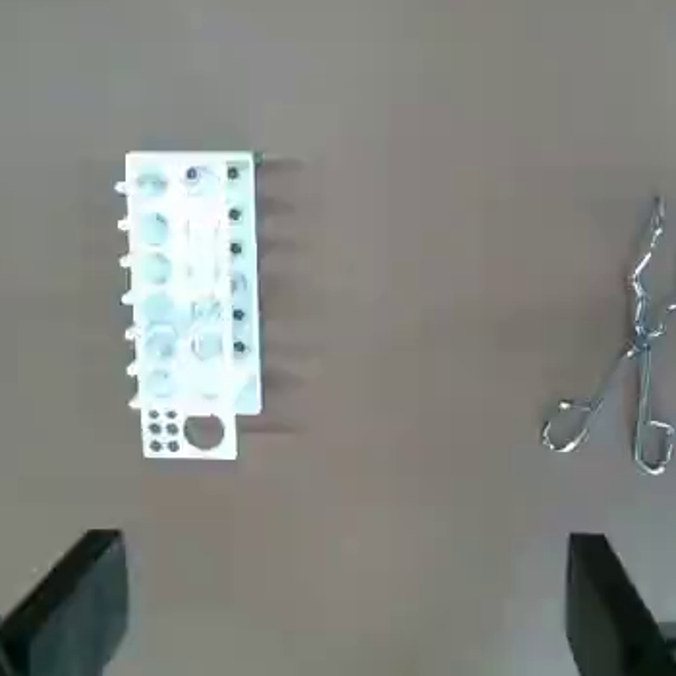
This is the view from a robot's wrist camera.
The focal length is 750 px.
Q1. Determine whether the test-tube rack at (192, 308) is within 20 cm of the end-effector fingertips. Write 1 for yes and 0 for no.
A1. 0

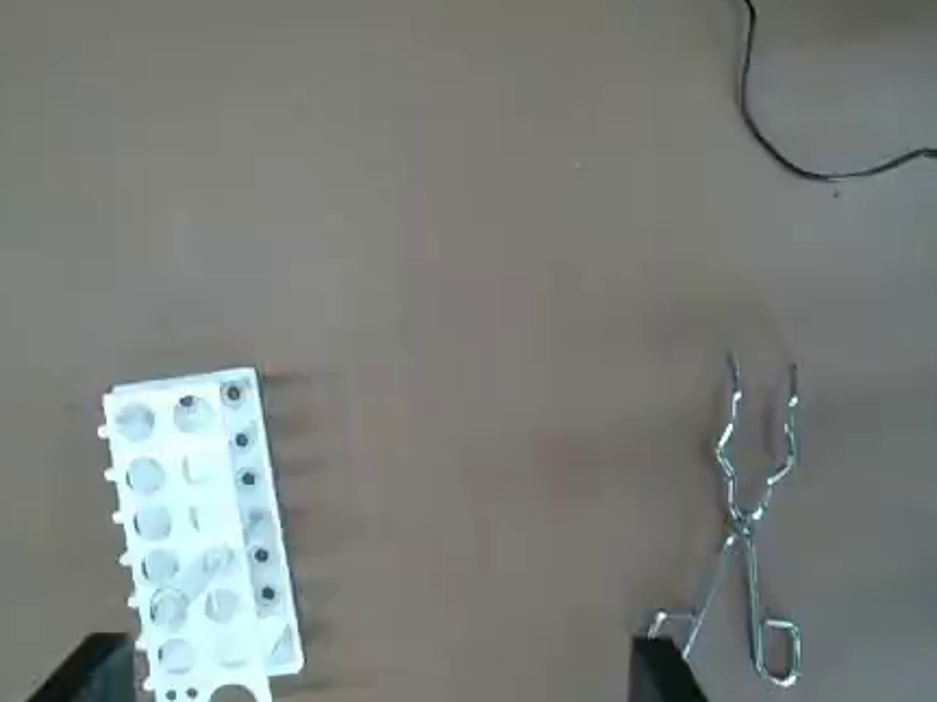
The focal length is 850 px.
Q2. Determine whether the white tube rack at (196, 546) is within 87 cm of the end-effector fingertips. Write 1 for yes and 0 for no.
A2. 1

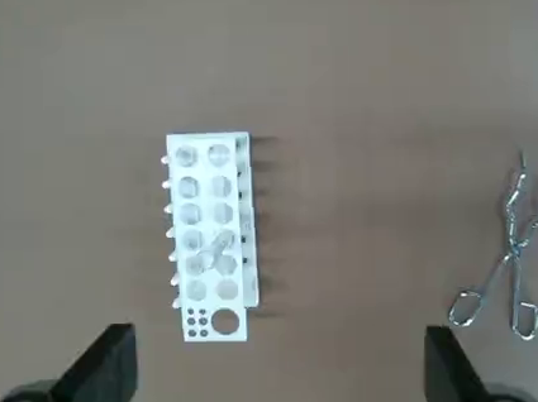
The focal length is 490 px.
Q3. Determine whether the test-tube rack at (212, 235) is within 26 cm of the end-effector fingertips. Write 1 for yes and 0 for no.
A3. 0

